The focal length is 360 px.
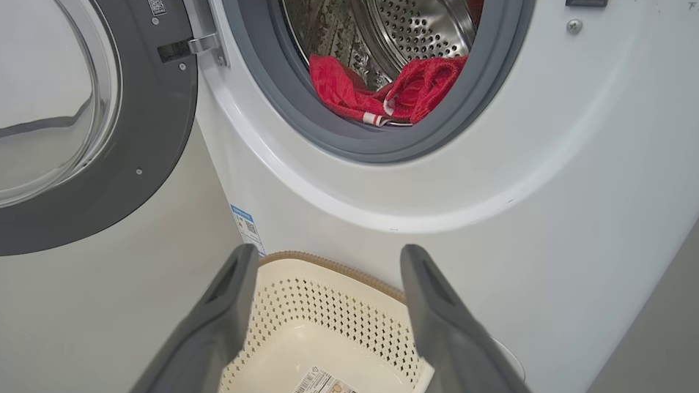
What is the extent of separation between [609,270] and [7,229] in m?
0.59

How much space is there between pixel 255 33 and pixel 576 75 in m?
0.31

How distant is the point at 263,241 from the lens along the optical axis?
0.61 meters

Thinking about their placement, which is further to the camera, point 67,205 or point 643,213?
point 67,205

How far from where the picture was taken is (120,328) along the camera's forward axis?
22.14 inches

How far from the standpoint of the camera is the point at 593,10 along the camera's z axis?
0.681 feet

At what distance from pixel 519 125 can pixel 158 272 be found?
2.177ft

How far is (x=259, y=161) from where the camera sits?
47.6 cm

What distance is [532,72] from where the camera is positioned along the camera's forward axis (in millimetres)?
244

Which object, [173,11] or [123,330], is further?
[123,330]

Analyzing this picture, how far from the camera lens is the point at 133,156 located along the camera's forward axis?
416mm

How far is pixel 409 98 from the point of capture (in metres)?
0.40

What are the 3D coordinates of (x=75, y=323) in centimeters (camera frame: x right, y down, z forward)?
(-47.3, 22.2, 57.4)

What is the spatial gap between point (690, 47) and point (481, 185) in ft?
0.51

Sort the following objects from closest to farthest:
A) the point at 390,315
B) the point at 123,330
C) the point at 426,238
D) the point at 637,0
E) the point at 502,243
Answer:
1. the point at 637,0
2. the point at 502,243
3. the point at 426,238
4. the point at 390,315
5. the point at 123,330

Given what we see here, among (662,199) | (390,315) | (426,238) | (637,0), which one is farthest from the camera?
(390,315)

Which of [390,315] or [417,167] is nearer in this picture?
[417,167]

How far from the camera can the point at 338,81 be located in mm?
425

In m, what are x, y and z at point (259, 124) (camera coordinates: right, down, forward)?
(-0.116, -0.093, 0.456)

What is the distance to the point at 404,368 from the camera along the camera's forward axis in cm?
45.9

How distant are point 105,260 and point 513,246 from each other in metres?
0.77

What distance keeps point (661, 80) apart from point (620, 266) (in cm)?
12.6

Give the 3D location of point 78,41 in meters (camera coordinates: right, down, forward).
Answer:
(-0.280, -0.162, 0.344)
